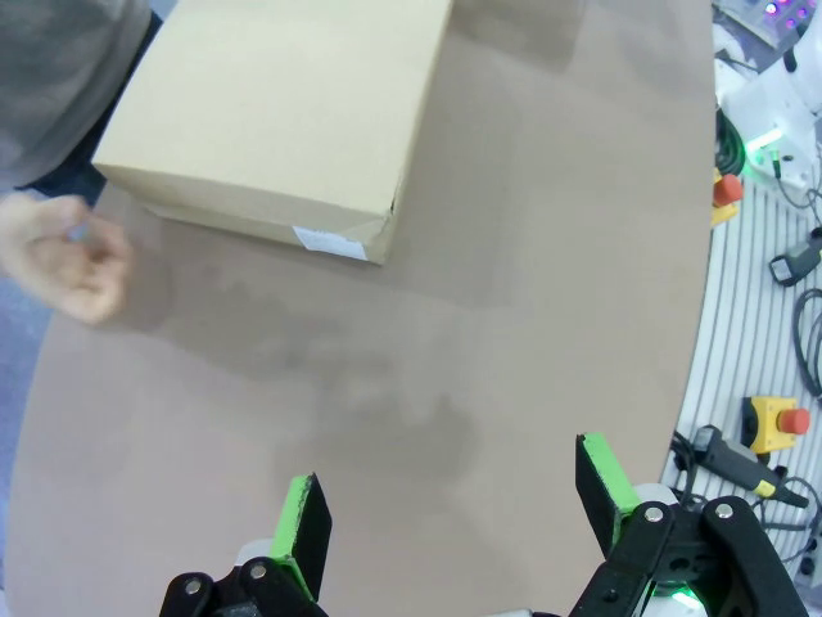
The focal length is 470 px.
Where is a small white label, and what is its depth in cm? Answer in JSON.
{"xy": [330, 239], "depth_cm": 34.1}
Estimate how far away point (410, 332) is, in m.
0.386
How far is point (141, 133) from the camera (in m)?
0.262
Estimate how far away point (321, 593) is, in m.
0.347
